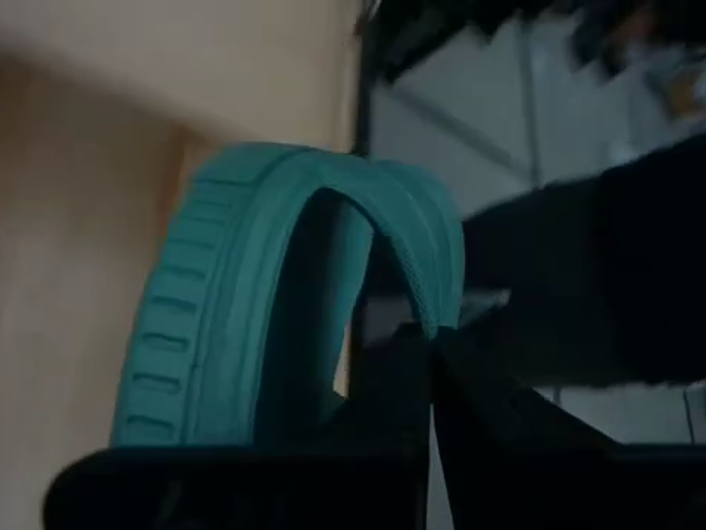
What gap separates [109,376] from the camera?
0.366 meters

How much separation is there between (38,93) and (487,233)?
769mm

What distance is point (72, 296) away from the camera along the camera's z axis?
0.366m

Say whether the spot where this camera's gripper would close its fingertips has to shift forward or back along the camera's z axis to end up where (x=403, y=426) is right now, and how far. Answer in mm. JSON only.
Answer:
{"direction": "back", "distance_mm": 47}

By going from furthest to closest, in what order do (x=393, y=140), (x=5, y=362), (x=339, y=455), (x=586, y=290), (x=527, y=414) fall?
(x=393, y=140) > (x=586, y=290) > (x=5, y=362) > (x=527, y=414) > (x=339, y=455)

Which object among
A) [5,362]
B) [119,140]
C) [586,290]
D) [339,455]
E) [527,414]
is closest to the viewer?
[339,455]

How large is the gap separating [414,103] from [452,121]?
0.242 metres

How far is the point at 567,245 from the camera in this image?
2.598 ft

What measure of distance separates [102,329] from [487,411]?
37.2 centimetres

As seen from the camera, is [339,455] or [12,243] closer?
[339,455]

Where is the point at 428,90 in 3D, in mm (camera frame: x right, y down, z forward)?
(334, -764, 2073)

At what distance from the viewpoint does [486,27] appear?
821mm

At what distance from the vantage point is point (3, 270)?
345 mm

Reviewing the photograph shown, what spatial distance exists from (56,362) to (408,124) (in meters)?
1.749

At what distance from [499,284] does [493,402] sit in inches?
33.60

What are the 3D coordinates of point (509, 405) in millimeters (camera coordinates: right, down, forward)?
(22, 20, 66)

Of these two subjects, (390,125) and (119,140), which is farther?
(390,125)

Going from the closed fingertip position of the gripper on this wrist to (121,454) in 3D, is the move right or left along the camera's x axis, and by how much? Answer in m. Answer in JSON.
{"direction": "left", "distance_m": 0.034}

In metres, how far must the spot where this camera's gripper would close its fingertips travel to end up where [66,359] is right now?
0.334

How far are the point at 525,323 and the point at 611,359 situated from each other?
0.502ft

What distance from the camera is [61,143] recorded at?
390mm

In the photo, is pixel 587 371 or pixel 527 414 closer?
pixel 527 414

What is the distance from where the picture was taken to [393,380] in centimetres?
7.6

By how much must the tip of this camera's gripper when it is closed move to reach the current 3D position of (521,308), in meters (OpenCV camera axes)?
(0.286, 0.058, 0.730)

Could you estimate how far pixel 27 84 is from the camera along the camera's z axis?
0.387 m

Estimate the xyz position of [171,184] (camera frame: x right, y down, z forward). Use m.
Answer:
(-0.162, -0.072, 0.438)

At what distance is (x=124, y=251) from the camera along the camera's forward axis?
0.397 m
